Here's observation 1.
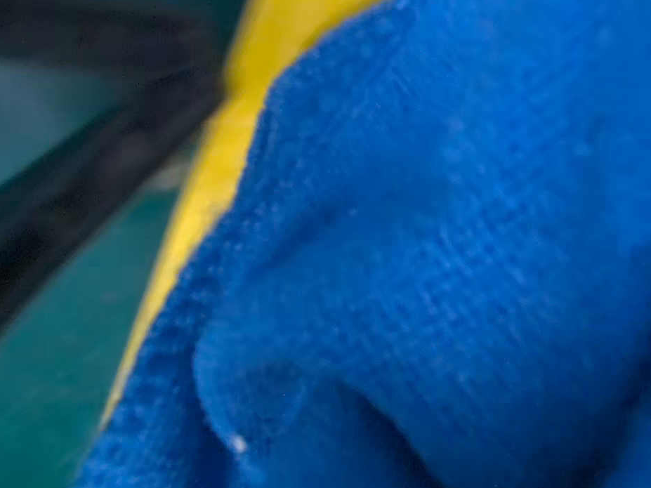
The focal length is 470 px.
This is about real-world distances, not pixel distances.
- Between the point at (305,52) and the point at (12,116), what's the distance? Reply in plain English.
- Measured point to point, the point at (305,52) and the point at (12,116) are 6.9 cm apart.
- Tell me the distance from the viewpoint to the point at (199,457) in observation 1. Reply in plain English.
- The point at (199,457) in observation 1 appears at a camera distance of 9.2 cm.
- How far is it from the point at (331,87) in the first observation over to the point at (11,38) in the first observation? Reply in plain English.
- Measured point to point, the point at (331,87) in the first observation and the point at (11,38) in the first observation are 4.4 cm apart.
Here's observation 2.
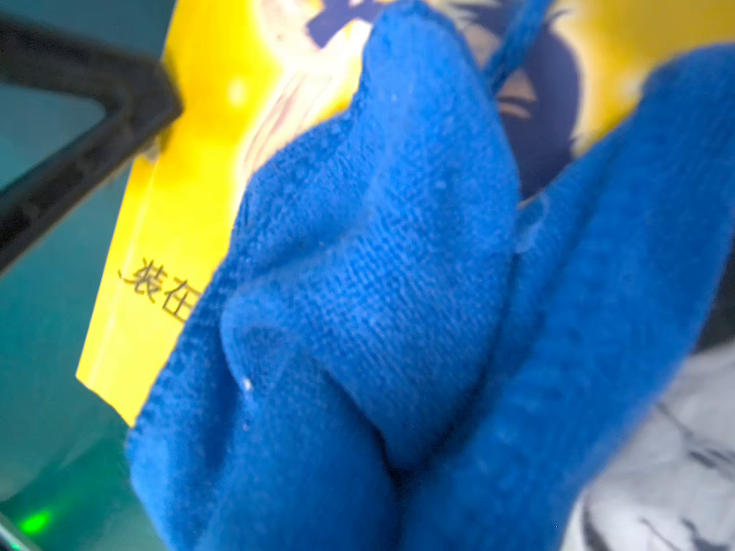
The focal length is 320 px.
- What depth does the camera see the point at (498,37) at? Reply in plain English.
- From where the picture was taken, the point at (498,37) is about 7.7 cm away.
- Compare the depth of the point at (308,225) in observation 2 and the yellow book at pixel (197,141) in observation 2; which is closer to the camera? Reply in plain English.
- Between the point at (308,225) in observation 2 and the yellow book at pixel (197,141) in observation 2, the lens is nearest to the point at (308,225) in observation 2.
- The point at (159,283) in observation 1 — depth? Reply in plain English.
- The point at (159,283) in observation 1 has a depth from the camera of 12.0 cm.
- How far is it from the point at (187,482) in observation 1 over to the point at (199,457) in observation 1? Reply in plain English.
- Straight-line distance, the point at (187,482) in observation 1 to the point at (199,457) in observation 1: 0.4 cm.
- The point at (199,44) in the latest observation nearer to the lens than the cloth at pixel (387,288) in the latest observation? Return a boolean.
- false
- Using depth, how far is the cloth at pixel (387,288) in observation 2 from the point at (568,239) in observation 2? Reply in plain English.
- The estimated distance from the point at (568,239) in observation 2 to the cloth at pixel (387,288) in observation 2 is 3.9 cm.
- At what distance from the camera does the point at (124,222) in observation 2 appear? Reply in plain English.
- The point at (124,222) in observation 2 has a depth from the camera of 11.4 cm.
